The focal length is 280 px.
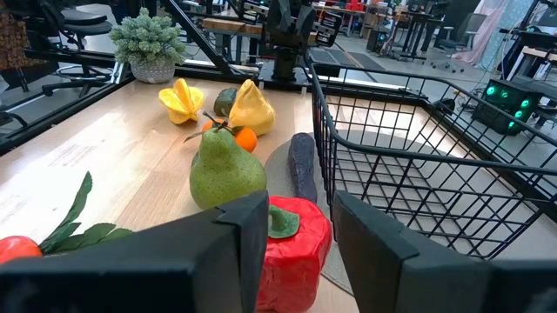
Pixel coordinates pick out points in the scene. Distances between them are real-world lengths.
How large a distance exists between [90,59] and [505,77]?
4355 mm

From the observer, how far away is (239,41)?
207.3cm

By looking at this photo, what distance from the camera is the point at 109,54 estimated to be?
2.521 feet

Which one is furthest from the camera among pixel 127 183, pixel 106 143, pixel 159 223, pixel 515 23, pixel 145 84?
pixel 515 23

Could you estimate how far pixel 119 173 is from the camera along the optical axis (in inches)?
13.78

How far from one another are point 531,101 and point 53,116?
406.9cm

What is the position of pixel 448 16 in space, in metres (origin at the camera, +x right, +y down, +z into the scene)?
(2.709, -2.220, 4.463)

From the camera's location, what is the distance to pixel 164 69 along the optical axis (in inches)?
24.45

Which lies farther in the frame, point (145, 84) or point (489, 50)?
point (489, 50)

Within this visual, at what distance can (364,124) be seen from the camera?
0.53 meters

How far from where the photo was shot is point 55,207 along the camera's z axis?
0.29 metres

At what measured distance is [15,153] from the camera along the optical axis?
363mm

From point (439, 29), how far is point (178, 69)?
16.999 feet

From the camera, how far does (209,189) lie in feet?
0.91

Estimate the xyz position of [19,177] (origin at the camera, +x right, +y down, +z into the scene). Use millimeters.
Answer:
(-300, 25, 324)

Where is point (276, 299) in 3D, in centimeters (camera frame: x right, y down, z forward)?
(-0.2, 9.6, 18.9)

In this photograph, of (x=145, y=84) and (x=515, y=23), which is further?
(x=515, y=23)

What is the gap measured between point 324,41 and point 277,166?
31.0 centimetres

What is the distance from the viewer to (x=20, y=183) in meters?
0.31

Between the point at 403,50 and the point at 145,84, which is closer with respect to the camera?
the point at 145,84

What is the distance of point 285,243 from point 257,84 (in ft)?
1.90

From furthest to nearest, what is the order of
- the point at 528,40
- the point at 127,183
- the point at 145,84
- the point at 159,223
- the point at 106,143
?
1. the point at 528,40
2. the point at 145,84
3. the point at 106,143
4. the point at 127,183
5. the point at 159,223

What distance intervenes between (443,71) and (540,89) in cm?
165.9
